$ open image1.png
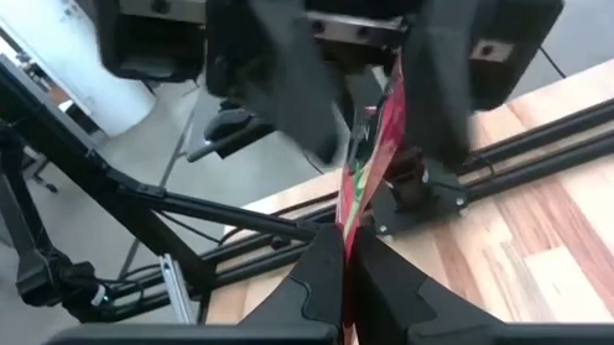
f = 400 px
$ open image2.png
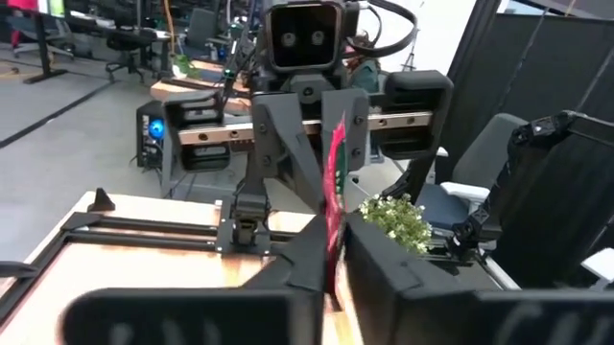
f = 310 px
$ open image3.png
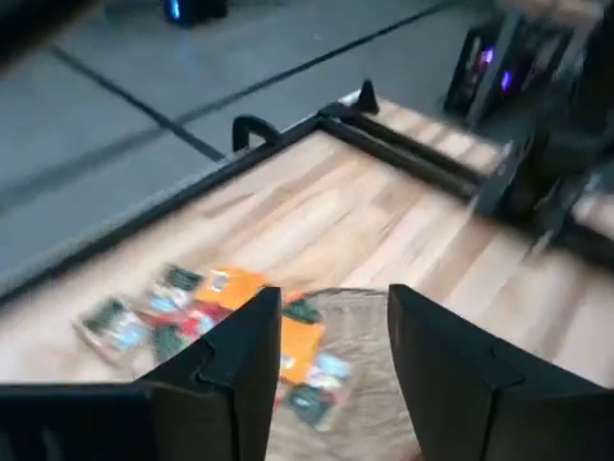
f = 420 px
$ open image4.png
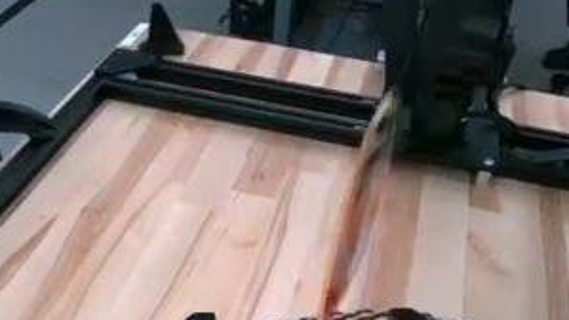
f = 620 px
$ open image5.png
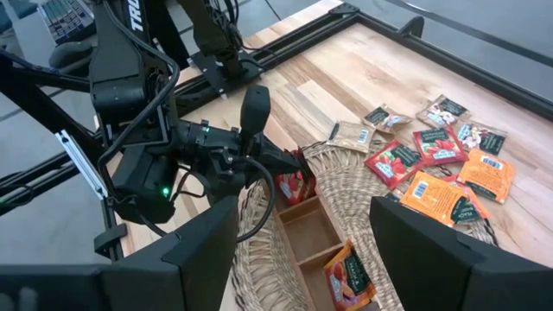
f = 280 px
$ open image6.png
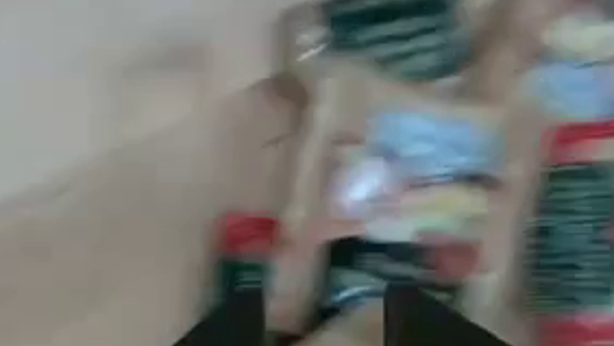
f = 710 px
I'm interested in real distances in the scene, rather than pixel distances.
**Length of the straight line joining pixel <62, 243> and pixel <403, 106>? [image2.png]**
Approx. 71.9 cm.

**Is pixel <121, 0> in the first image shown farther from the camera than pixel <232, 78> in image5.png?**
No.

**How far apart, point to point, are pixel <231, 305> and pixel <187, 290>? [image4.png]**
Approx. 3.8 cm.

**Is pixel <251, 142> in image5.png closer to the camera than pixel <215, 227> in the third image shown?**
Yes.

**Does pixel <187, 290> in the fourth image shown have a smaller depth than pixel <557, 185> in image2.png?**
Yes.

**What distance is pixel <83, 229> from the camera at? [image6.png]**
Approx. 18.5 cm.

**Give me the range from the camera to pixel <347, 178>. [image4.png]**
Approx. 61.5 cm.

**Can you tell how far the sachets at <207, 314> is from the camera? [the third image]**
Approx. 46.3 cm.

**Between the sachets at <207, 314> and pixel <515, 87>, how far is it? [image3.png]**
Approx. 238.7 cm.

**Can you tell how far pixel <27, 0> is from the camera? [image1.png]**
Approx. 359.6 cm.

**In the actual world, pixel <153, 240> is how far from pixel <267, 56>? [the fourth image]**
Approx. 35.1 cm.

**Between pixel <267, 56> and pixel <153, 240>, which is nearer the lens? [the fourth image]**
Pixel <153, 240>.

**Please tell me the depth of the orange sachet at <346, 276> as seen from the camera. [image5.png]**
Approx. 33.4 cm.

